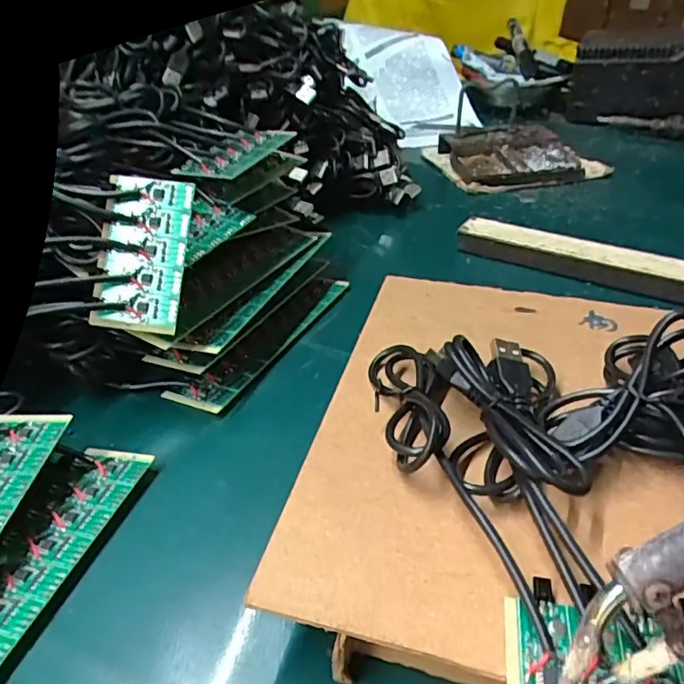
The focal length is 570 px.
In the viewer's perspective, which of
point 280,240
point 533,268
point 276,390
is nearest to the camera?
point 276,390

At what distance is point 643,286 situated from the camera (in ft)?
1.22

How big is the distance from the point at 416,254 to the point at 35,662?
354mm

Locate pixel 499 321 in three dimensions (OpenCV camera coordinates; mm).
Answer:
(81, -11, 296)

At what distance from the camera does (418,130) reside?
677 mm

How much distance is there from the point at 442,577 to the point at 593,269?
0.28 metres

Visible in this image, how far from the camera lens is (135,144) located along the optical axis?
333 mm

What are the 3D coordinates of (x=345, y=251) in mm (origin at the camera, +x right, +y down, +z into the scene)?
(2, -67, 427)

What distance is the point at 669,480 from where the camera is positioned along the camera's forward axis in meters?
0.21

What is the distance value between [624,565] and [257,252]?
26.5 cm

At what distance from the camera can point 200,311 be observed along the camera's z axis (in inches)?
11.77

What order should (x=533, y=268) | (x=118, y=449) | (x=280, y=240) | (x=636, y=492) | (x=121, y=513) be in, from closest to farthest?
(x=636, y=492), (x=121, y=513), (x=118, y=449), (x=280, y=240), (x=533, y=268)

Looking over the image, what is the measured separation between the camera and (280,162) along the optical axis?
1.202ft

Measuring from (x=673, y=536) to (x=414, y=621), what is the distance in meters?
0.07

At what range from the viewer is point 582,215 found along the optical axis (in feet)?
1.58

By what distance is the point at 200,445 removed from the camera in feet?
0.89

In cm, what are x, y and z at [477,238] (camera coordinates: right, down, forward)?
(9.9, -7.6, 42.1)

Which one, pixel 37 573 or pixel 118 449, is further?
pixel 118 449

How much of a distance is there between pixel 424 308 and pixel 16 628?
0.730ft

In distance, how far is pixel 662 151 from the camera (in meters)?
0.60

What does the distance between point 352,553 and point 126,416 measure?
0.16m

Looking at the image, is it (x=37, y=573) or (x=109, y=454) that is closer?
(x=37, y=573)

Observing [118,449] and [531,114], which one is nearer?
[118,449]
